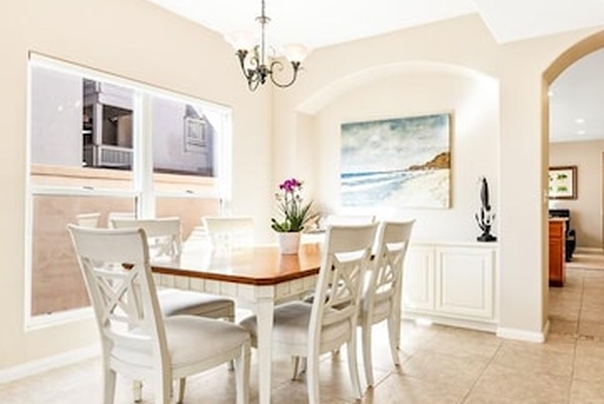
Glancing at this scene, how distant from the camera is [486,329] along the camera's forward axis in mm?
3441

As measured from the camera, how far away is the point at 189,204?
4105 millimetres

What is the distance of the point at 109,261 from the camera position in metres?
1.81

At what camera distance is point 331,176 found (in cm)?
481

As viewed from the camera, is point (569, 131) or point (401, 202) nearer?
point (401, 202)

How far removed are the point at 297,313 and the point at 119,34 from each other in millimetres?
2653

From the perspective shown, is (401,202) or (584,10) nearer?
(584,10)

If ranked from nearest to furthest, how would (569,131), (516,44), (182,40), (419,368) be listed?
(419,368) < (516,44) < (182,40) < (569,131)

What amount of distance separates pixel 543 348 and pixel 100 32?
4.13 metres

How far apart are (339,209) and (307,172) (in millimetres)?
571

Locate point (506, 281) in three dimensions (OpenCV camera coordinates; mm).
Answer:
(1715, 663, 3283)

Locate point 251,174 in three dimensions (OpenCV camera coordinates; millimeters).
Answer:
(-515, -291, 4621)

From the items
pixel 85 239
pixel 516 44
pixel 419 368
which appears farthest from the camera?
pixel 516 44

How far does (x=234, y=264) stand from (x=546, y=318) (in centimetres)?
279

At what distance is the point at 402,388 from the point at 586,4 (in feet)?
9.19

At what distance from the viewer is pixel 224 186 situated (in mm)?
4426

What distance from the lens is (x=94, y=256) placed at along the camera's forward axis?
1.83 meters

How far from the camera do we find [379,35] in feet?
13.6

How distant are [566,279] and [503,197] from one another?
134 inches

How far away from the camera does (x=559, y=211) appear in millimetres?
9041

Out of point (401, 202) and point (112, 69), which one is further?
point (401, 202)

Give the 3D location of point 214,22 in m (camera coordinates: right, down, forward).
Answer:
(-0.78, -1.66, 4.03)

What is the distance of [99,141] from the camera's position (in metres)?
3.48
